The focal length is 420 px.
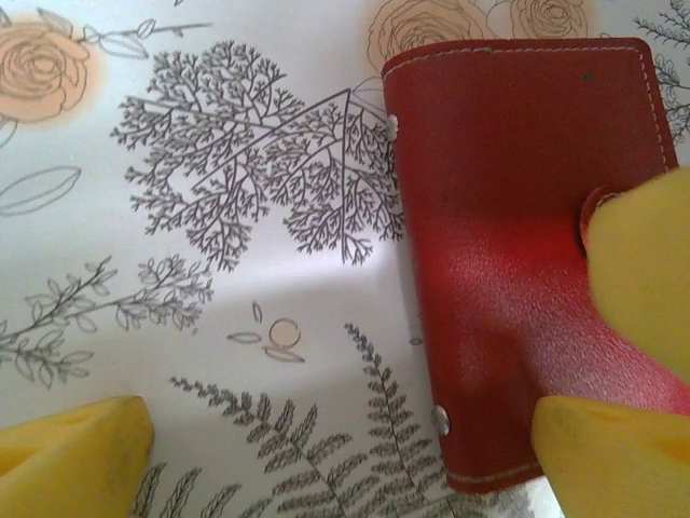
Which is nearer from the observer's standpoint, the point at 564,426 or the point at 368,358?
the point at 564,426

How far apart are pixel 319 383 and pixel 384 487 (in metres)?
0.03

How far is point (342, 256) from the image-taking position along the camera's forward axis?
0.356 ft

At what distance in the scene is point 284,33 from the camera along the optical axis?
0.376 ft

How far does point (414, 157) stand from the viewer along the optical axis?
0.329 feet

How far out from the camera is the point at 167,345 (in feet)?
0.32

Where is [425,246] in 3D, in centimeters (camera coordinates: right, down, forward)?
(1.8, -0.3, 9.9)

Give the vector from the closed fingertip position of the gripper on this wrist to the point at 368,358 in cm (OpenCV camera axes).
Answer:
(0.3, -0.9, 1.2)

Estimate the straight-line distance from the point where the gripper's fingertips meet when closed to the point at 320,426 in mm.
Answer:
13

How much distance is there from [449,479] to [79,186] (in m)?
0.11

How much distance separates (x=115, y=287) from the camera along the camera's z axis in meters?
0.10

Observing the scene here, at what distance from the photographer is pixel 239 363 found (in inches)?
3.97

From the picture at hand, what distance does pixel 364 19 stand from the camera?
0.392 ft

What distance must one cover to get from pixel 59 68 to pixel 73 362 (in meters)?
0.07

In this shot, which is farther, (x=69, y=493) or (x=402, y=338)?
(x=402, y=338)

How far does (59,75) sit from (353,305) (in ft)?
0.31

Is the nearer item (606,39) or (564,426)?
(564,426)

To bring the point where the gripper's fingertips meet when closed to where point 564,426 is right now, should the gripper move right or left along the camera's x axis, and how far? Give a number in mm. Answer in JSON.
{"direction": "right", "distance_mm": 42}

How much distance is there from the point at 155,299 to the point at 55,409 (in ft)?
0.10

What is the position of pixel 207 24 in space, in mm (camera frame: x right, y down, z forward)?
(-38, -63, 112)

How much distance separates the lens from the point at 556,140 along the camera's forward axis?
0.10m

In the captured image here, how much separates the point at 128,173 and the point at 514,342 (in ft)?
0.33

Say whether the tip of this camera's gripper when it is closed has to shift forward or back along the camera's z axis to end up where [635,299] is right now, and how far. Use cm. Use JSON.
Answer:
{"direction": "back", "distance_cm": 4.9}

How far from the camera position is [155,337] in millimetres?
99

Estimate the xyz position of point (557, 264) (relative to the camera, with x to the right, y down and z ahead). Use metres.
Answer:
(0.049, 0.001, 0.099)
